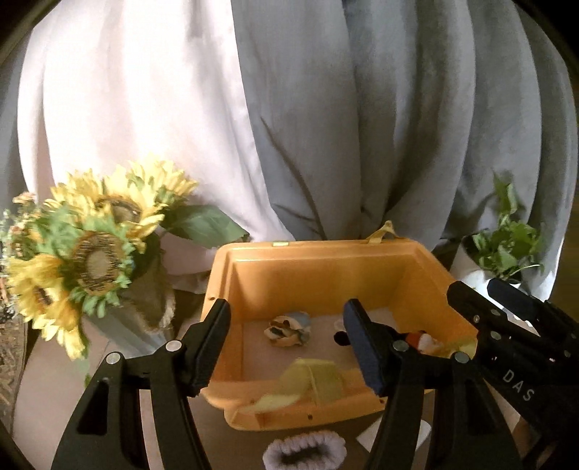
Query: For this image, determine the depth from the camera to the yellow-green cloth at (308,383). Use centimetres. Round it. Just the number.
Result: 12
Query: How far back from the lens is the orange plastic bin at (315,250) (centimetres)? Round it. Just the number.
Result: 28
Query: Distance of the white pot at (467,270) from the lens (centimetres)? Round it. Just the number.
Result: 25
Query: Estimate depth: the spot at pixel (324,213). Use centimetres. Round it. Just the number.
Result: 33
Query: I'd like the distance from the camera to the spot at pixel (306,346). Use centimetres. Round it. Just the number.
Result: 30
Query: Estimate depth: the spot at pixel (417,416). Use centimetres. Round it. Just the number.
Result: 4
